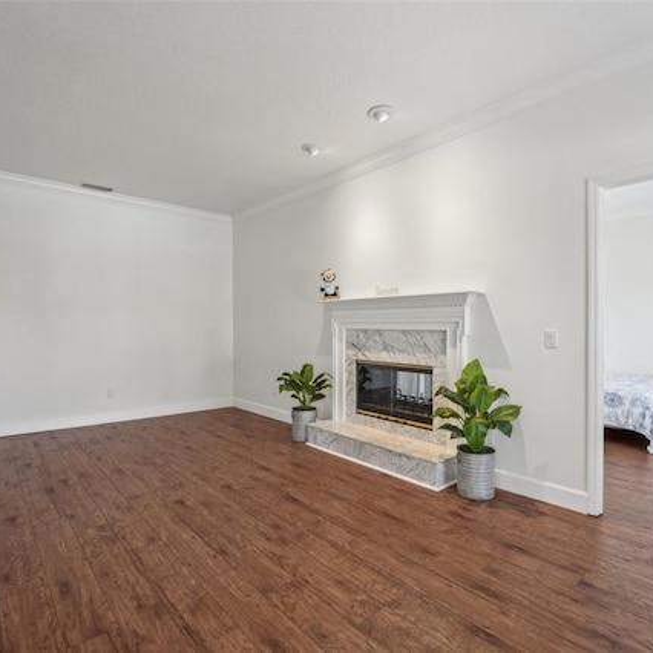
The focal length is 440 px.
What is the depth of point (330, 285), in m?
4.762
